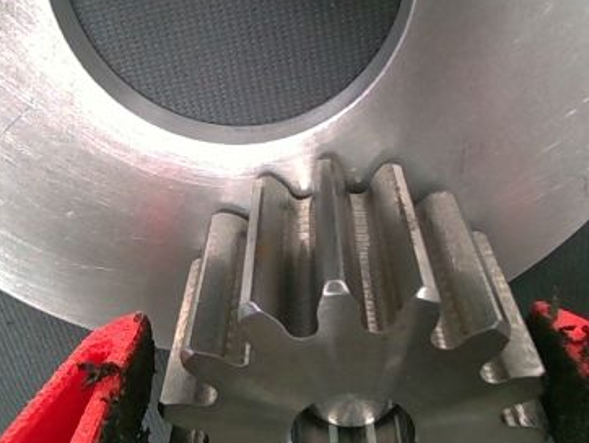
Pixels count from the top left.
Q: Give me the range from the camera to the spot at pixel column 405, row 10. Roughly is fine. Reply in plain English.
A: Looking through the camera, the spot at pixel column 405, row 10 is about 89mm away.
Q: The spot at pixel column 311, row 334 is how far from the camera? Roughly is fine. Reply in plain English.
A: The camera sees the spot at pixel column 311, row 334 at a depth of 75mm.
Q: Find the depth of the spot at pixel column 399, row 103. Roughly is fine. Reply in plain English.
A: In camera coordinates, the spot at pixel column 399, row 103 has a depth of 93mm.
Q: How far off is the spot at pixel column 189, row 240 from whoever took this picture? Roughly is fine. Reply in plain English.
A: The spot at pixel column 189, row 240 is at a depth of 106mm.
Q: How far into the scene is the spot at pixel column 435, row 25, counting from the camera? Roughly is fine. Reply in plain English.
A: The distance between the lens and the spot at pixel column 435, row 25 is 87mm.
